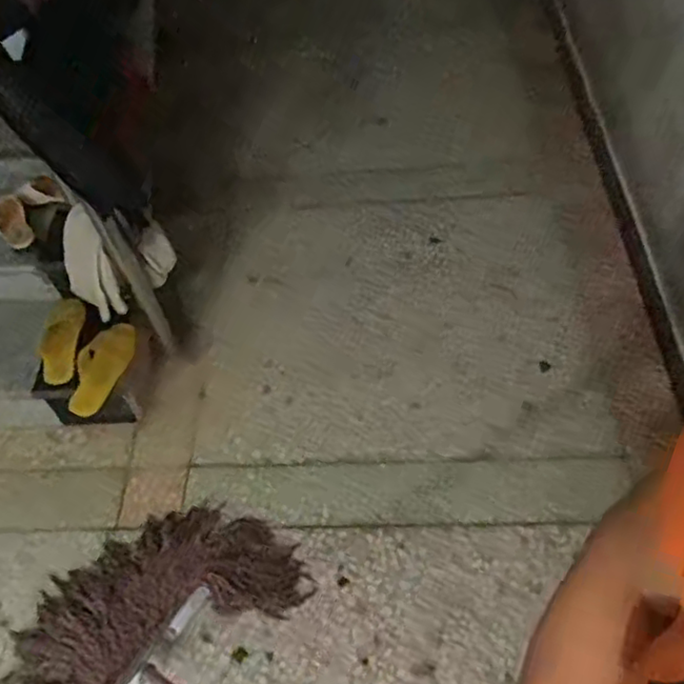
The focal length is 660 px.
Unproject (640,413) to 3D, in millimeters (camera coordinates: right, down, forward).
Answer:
(701, 167, 1557)

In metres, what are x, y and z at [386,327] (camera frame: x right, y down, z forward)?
(0.113, -0.036, 1.675)

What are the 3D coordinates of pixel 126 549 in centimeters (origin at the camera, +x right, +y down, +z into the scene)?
(-46.1, 44.6, 142.1)

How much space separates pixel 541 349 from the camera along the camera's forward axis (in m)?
1.623

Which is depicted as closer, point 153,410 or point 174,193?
point 174,193

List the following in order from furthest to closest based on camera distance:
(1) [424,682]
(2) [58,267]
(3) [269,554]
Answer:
(2) [58,267], (3) [269,554], (1) [424,682]

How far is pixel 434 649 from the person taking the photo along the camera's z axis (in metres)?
1.299

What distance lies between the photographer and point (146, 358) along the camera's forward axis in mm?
1595

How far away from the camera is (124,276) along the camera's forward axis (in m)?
1.508

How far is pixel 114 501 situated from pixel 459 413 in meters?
0.835

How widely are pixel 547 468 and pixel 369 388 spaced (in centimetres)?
45.3

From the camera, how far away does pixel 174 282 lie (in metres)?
1.567

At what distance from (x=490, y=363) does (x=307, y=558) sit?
2.099ft

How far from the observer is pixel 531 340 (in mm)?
1633

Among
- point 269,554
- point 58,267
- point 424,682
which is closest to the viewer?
point 424,682

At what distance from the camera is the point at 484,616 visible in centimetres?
133.0

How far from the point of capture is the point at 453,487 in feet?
4.880

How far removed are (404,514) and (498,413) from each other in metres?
0.344

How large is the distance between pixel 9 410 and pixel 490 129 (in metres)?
1.316

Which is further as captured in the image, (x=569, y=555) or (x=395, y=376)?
(x=395, y=376)

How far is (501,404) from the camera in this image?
1597 mm

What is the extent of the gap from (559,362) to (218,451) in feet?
2.771

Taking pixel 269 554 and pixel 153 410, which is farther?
pixel 153 410
